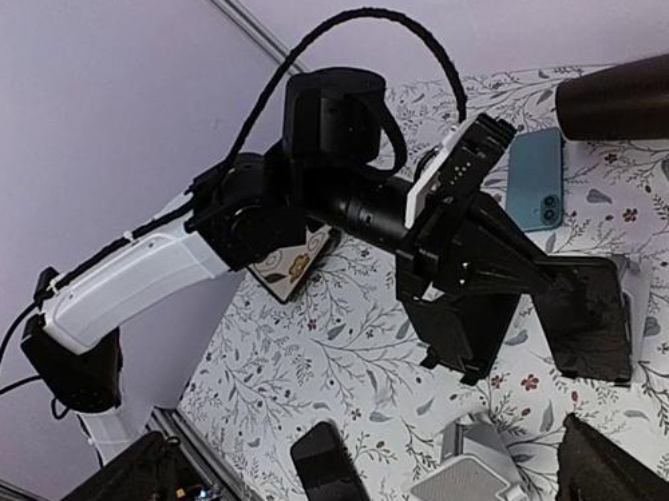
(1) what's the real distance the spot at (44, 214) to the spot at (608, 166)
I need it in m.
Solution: Straight line: 0.822 meters.
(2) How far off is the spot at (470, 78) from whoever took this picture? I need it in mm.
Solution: Roughly 678 millimeters from the viewpoint.
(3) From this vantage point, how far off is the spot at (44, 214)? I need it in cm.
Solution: Somewhere near 65.8 centimeters.
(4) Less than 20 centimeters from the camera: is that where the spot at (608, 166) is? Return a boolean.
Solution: False
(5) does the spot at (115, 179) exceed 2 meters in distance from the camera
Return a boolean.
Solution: False
